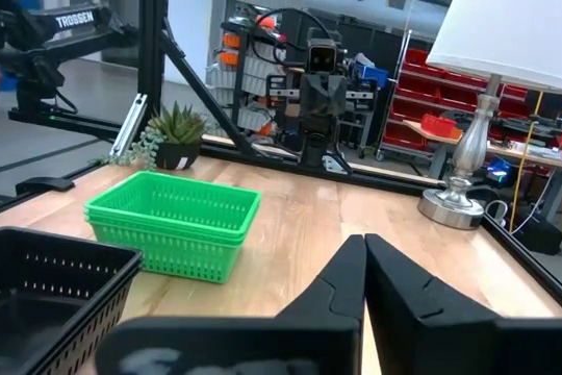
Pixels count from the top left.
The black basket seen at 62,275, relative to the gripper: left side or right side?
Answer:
left
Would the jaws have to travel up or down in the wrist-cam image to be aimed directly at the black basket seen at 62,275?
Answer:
down
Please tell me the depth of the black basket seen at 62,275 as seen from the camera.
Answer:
27.0 cm
